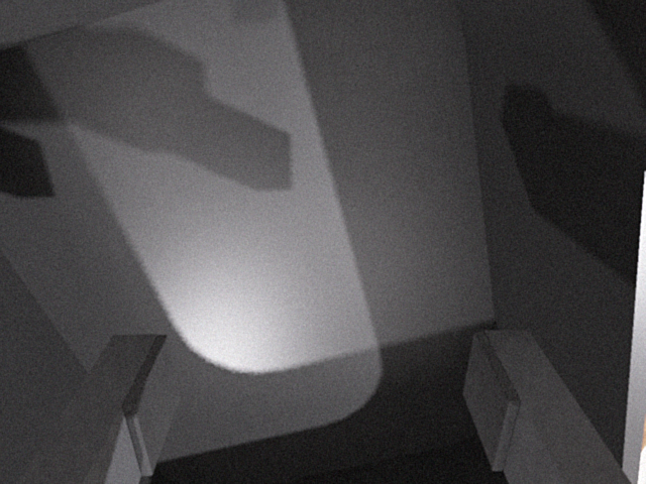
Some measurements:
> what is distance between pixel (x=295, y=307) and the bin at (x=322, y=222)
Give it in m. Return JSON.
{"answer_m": 0.037}
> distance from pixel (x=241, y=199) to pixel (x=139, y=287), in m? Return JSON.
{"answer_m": 0.052}
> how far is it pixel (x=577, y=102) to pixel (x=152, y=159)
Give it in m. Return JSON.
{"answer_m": 0.116}
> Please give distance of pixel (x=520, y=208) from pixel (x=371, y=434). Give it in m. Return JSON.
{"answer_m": 0.133}
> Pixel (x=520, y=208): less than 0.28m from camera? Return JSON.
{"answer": true}
